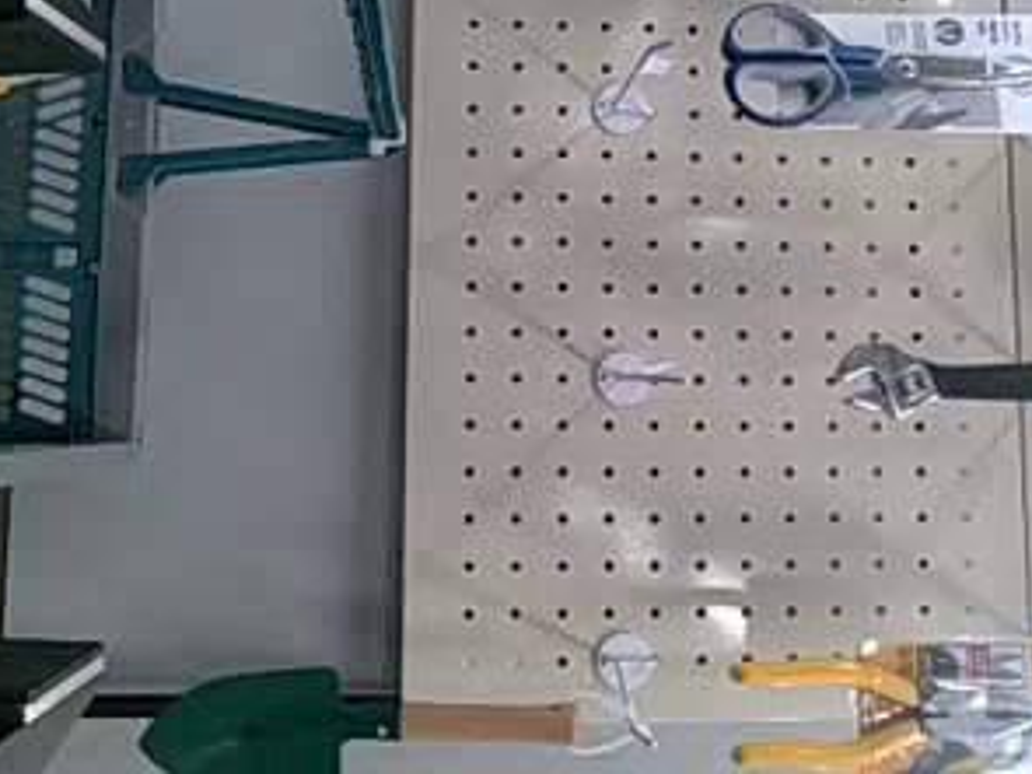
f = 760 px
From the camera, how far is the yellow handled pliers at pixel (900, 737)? Approx. 38.1 cm.
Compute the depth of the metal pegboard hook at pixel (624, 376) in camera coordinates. Approx. 47.7 cm.
